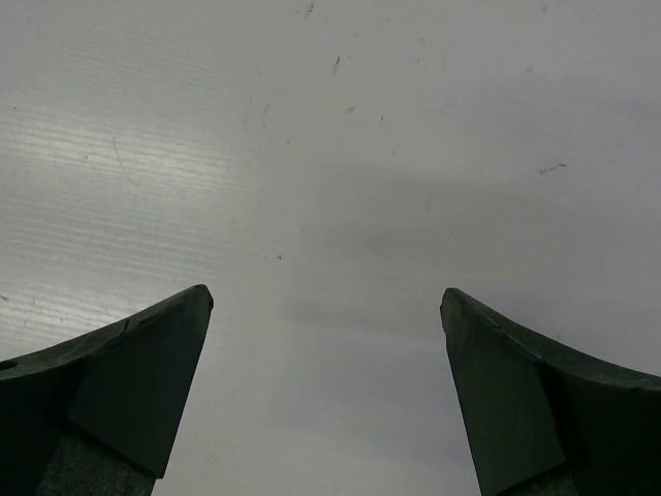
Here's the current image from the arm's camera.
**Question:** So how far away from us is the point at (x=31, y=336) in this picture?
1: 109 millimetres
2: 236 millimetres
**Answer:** 2

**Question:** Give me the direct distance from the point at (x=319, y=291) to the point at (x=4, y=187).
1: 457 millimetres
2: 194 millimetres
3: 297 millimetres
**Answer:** 2

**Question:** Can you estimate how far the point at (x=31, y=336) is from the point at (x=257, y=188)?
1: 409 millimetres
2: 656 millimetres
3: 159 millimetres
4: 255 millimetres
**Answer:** 3

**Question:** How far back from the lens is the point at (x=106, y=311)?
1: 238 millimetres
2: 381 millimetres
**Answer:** 1

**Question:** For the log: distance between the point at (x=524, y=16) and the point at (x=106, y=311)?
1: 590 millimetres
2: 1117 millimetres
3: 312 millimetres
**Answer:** 3

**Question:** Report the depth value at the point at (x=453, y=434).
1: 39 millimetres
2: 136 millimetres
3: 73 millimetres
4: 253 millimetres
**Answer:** 4

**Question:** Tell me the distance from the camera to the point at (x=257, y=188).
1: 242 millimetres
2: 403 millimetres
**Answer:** 1

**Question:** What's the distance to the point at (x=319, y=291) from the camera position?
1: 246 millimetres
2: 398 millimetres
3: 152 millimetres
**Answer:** 1

